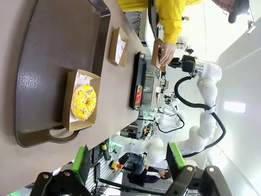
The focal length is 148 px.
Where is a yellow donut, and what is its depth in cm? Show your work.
Position in the image: (84, 102)
Opposite edges: (80, 120), (86, 84)
Size in pixels = √((86 − 80)² + (120 − 84)²) = 36 px
Actual size ≈ 9.3 cm
Depth = focal length × actual size / size in pixels = 148 × 9.3 / 36 = 38.2 cm
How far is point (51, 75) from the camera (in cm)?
28.0
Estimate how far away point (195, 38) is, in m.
4.139
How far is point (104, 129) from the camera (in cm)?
60.4
